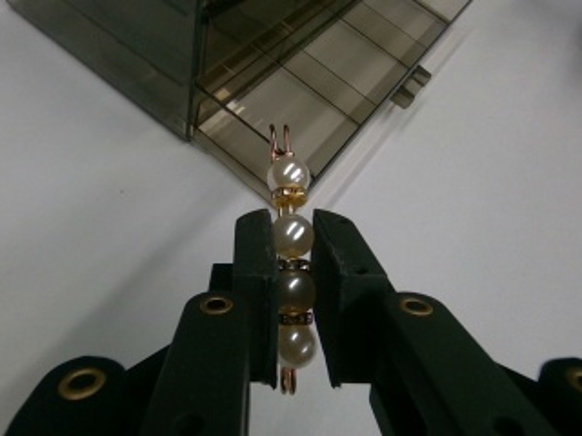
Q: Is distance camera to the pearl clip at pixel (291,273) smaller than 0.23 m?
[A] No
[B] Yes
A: [B]
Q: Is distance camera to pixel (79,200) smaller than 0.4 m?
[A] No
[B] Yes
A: [B]
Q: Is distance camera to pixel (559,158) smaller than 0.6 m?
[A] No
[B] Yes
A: [B]
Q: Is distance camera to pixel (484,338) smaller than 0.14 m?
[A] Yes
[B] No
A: [B]
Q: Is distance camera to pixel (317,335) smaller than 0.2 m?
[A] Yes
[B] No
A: [A]
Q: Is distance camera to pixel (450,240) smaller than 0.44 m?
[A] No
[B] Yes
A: [B]
